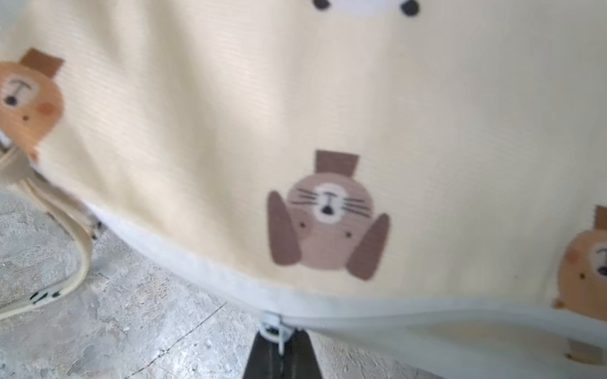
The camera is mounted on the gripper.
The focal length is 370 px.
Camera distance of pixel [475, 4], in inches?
It's roughly 4.1 in from the lens.
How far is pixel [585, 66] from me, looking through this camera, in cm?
Around 10.8 cm.
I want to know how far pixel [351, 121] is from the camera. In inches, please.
Somewhere near 3.6 in.
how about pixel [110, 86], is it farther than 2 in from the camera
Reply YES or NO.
YES
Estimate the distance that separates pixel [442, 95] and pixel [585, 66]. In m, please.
They're about 0.044 m apart.
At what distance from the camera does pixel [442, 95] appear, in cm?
Pixel [442, 95] sits about 9.8 cm away.
